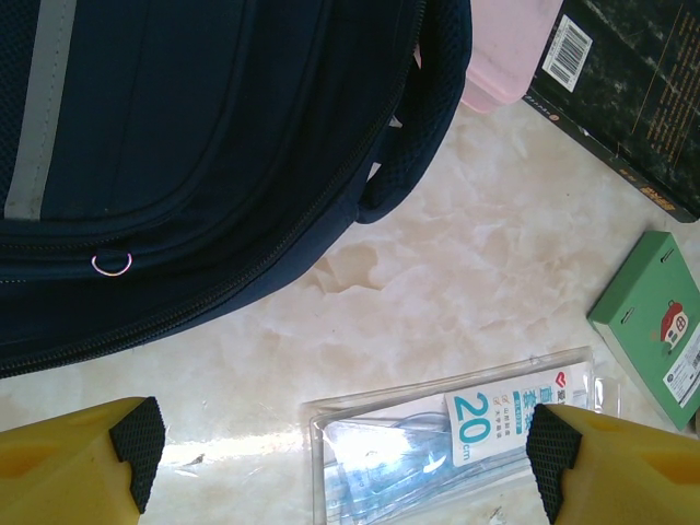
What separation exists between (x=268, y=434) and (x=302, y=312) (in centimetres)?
6.9

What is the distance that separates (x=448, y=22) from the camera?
18.3cm

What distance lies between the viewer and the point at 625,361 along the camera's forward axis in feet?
1.078

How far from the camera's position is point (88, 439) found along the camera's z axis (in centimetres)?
7.2

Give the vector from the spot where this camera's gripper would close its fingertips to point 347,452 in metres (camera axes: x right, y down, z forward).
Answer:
(0.002, 0.075, 0.157)

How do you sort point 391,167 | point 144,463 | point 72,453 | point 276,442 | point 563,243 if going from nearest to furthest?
point 72,453
point 144,463
point 391,167
point 276,442
point 563,243

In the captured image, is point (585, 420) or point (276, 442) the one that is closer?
point (585, 420)

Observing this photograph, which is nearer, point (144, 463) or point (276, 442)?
point (144, 463)

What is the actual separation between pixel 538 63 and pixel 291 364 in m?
0.234

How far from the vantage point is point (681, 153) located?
1.055 ft

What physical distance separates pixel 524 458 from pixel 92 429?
11.92 inches

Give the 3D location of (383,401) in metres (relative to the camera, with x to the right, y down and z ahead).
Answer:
(0.024, 0.082, 0.259)

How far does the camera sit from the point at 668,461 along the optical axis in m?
0.071

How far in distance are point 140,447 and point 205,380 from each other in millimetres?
138

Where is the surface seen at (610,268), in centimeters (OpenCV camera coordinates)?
(20.5, 0.2, 32.6)

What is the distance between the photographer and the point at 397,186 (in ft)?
0.618

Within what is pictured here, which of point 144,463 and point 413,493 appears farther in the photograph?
point 413,493

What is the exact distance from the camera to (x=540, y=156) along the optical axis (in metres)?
0.290

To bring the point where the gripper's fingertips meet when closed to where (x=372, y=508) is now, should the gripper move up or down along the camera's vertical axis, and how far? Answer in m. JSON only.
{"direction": "down", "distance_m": 0.113}

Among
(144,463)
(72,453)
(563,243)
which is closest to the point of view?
(72,453)

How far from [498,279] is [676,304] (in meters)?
0.167

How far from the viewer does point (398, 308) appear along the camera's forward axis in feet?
0.849

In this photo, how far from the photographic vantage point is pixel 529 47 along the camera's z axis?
0.808 feet

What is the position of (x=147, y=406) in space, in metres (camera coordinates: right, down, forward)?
(-0.041, 0.029, 0.089)

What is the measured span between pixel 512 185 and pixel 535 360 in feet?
0.410

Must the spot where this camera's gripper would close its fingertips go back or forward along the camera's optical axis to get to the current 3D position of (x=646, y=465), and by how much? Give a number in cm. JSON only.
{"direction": "back", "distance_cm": 2.8}

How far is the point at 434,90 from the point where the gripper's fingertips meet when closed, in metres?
0.148
